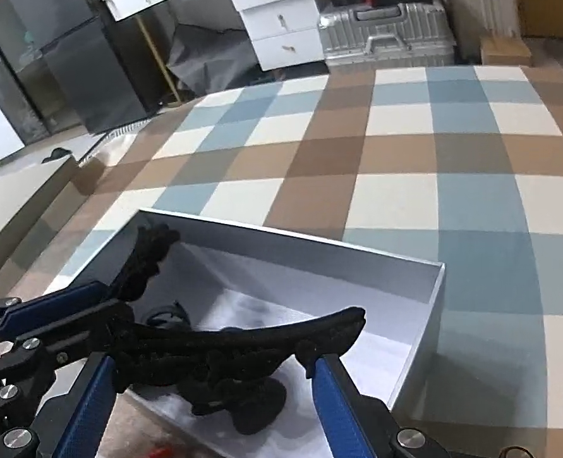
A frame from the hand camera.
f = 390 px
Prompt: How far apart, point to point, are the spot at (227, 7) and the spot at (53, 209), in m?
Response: 1.929 m.

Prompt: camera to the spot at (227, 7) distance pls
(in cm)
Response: 190.5 cm.

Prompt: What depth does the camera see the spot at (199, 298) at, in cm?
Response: 23.3 cm.

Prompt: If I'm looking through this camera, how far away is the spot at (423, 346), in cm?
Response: 12.9 cm.

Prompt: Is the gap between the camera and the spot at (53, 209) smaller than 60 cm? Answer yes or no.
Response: Yes.

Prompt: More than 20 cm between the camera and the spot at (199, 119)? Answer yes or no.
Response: Yes.

